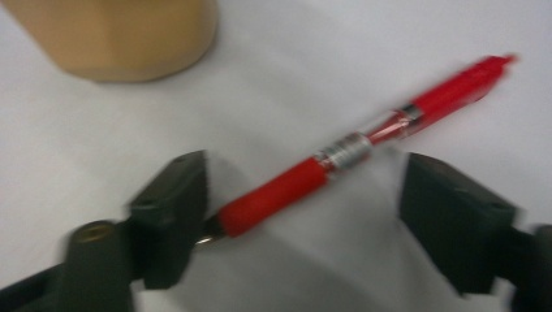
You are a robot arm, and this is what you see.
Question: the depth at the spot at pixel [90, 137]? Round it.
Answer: 11 centimetres.

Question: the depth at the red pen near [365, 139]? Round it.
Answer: 11 centimetres.

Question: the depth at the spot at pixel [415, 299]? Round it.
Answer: 10 centimetres.

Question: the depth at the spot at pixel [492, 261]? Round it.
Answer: 6 centimetres.

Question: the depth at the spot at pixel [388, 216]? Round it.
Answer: 11 centimetres.

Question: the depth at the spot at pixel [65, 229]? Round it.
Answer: 10 centimetres.

